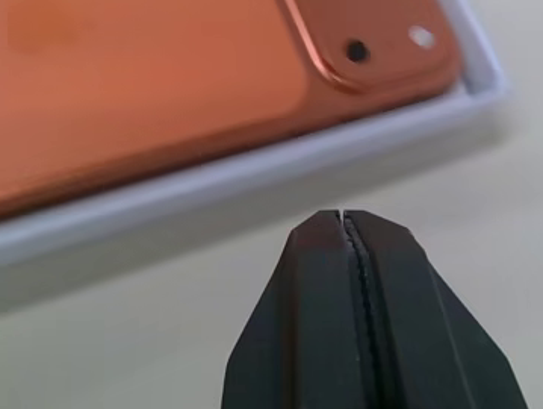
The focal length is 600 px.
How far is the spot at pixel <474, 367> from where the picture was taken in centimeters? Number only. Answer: 6.4
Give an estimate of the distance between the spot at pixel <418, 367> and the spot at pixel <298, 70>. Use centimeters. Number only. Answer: 11.0
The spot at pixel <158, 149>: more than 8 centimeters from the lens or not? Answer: Yes.
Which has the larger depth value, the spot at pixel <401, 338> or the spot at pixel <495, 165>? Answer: spot at pixel <495, 165>
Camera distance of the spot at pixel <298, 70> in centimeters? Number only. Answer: 15.8
